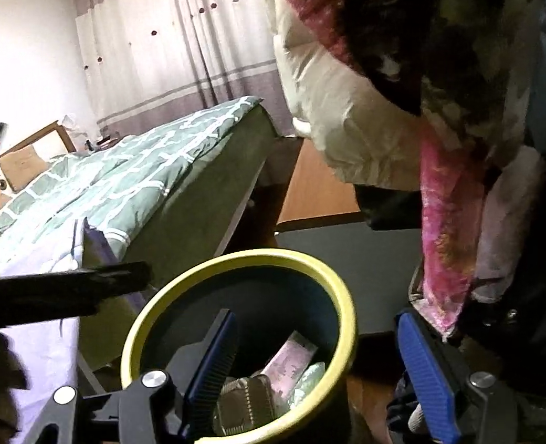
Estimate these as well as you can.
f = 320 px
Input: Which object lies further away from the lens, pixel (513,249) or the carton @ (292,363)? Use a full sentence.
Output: From the camera's viewpoint, the farther of pixel (513,249) and the carton @ (292,363) is the carton @ (292,363).
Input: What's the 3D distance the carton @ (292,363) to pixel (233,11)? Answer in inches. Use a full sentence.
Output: The estimated distance from pixel (233,11) to the carton @ (292,363) is 118.2 in.
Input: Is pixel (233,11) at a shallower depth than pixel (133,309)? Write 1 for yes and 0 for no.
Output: 0
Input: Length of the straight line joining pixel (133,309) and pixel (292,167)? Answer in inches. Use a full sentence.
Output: The Euclidean distance from pixel (133,309) to pixel (292,167) measures 78.1 in.
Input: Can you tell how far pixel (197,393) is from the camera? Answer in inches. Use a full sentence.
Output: Along the camera's viewing axis, pixel (197,393) is 2.9 in out.
